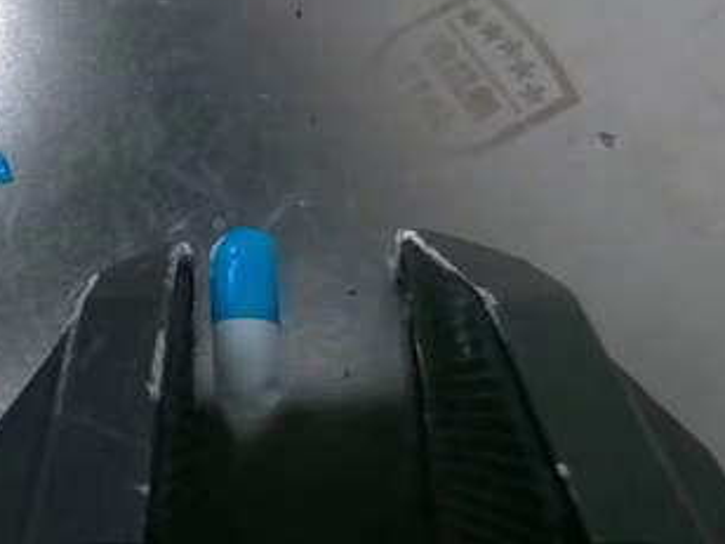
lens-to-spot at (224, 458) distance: 4 in
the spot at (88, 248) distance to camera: 4 in
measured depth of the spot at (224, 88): 4 in
